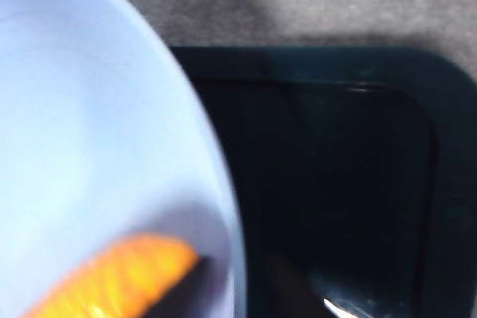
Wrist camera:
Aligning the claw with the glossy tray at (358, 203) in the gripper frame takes 32 mm right and 17 mm up.
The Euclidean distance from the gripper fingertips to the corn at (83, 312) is 42 mm.
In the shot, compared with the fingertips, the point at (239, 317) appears lower.
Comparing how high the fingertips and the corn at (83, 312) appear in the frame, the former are higher.
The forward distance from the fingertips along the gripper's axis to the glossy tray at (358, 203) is 5 mm.
